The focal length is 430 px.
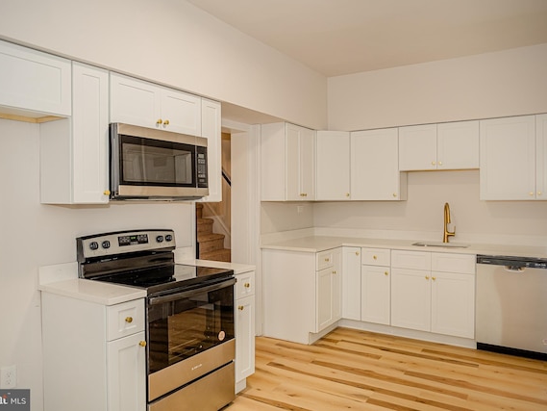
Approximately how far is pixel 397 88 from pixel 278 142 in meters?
1.47

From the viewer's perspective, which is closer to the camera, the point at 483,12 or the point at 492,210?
the point at 483,12

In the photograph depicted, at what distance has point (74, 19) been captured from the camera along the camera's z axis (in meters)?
2.21

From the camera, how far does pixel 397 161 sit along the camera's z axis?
448cm

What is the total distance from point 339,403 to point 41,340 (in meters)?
1.93

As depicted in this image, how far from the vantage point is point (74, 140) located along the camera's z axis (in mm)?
2242

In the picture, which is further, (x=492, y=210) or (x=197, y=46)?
(x=492, y=210)

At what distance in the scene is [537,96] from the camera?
3.90 metres

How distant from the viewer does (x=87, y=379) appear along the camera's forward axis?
2.16m

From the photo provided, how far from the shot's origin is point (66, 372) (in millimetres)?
2271

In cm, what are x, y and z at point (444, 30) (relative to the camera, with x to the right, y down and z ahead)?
(142, -145, 355)

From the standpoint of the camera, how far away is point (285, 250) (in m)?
4.16

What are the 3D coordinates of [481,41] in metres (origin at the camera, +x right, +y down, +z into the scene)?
(1.85, -1.46, 3.82)

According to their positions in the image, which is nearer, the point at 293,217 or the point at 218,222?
the point at 293,217

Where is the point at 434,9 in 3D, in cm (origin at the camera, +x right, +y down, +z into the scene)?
(118, -144, 315)

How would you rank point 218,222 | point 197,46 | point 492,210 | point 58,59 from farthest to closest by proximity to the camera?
point 218,222
point 492,210
point 197,46
point 58,59

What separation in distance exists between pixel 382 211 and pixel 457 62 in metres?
1.72

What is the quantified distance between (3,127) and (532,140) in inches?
161

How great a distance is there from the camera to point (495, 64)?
4.09 m

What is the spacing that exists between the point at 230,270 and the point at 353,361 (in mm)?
1538

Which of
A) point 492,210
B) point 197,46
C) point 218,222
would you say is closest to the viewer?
point 197,46

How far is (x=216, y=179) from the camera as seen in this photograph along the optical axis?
322cm

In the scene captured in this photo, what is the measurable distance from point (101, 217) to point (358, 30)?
2490 millimetres
